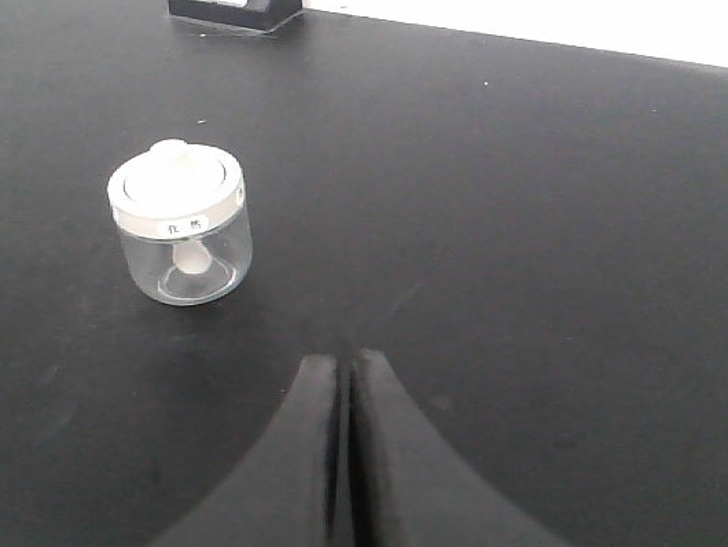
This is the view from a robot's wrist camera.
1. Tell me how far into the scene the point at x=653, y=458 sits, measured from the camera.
Maybe 361 mm.
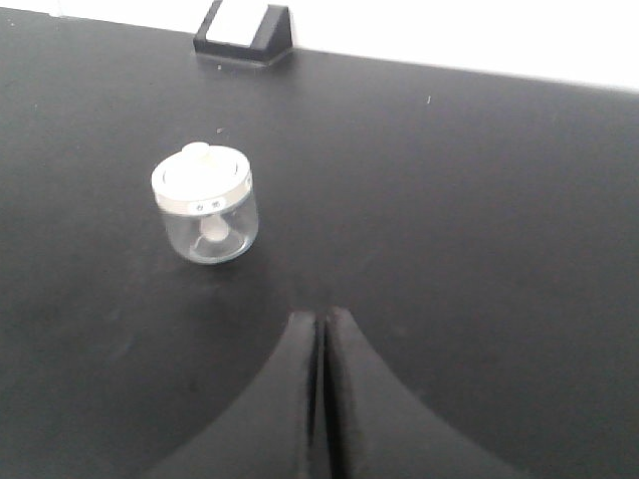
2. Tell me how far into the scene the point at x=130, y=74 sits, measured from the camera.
Maybe 789 mm.
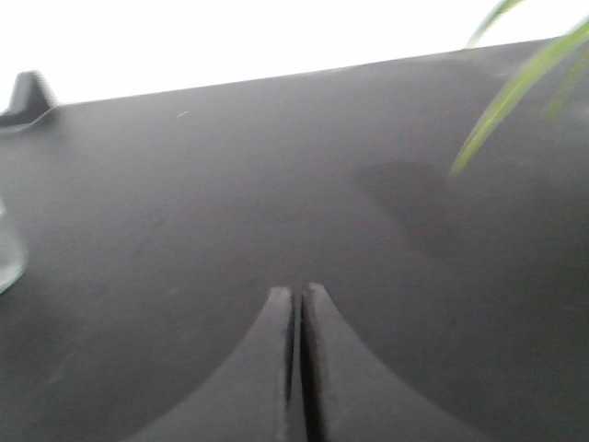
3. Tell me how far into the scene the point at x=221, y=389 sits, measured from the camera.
Maybe 73 mm.
